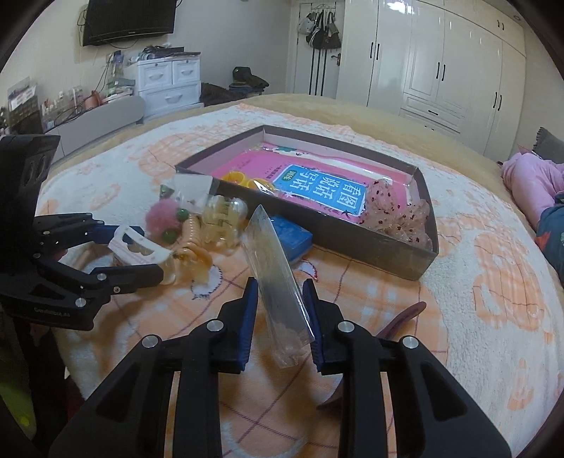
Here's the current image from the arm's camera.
Not the pixel distance, the real one: how far is the speckled scrunchie at pixel (398, 211) from the point at pixel (405, 313)? (in centimeters) around 13.0 centimeters
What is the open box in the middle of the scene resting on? A bed with a patterned sheet
Report the depth value at the point at pixel (405, 313). (in centimeters) around 11.8 centimeters
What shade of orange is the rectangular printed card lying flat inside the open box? Blue
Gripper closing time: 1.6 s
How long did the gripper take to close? The gripper took 1.6 s to close.
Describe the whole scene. A bedroom is seen from a camera above a black gripper, with a patterned orange and white sheet covering the bed. An open grey box with a pink interior sits on the bed, with bunched fabric hair ties and other small items beside it. White wardrobes, a small set of white drawers and a dark wall-mounted screen are in the background.
